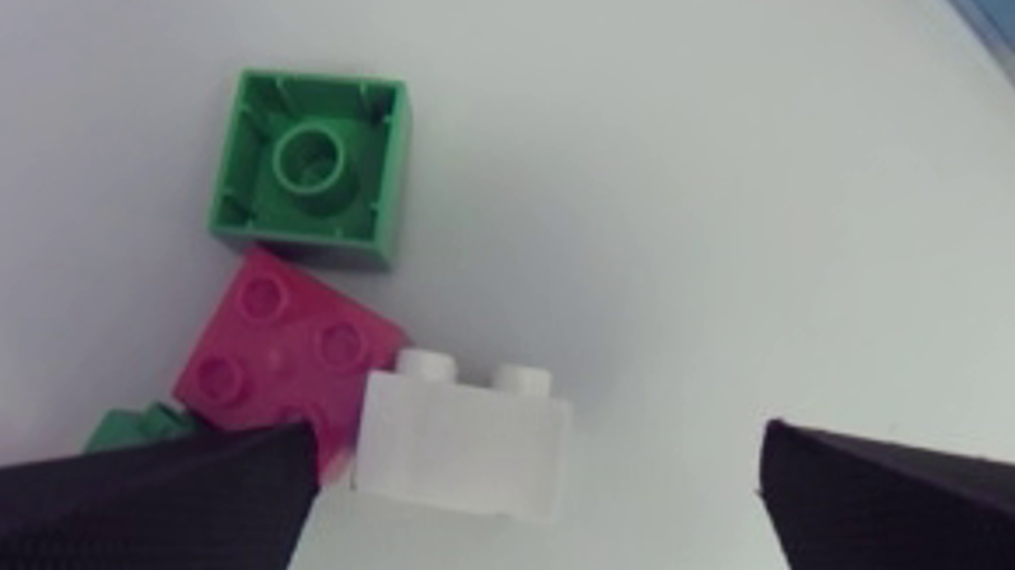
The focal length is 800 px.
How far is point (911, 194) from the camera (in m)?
0.168
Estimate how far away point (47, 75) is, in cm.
15.9
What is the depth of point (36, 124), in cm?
15.6
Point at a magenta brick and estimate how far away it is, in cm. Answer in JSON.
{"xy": [292, 347], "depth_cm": 13.0}
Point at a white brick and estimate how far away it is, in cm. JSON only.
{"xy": [460, 435], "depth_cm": 11.7}
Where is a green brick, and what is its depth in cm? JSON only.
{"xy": [313, 166], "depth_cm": 14.6}
